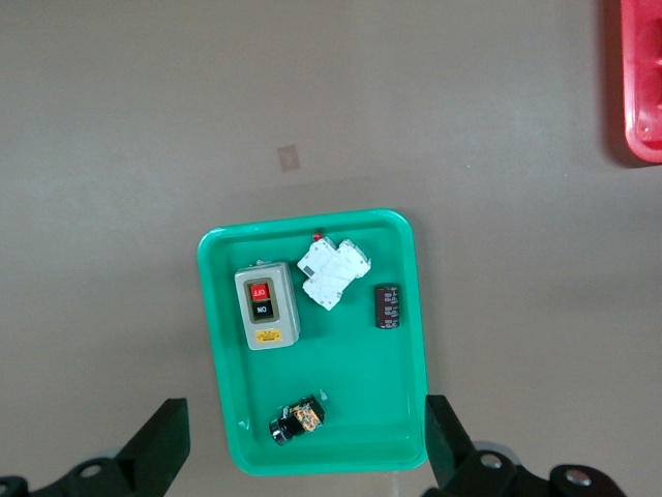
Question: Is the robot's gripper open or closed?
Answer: The gripper is open, with its two black fingers spread apart.

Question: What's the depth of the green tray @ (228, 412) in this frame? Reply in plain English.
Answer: Estimated at 51.9 cm.

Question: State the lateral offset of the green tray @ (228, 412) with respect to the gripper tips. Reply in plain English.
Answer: 12.8 cm left or so.

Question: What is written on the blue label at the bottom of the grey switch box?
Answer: The label on the grey switch box is yellow, not blue.

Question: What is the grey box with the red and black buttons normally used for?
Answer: Switching electrical equipment on and off

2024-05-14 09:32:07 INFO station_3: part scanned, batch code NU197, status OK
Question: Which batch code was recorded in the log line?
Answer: The log line recorded batch code NU197.

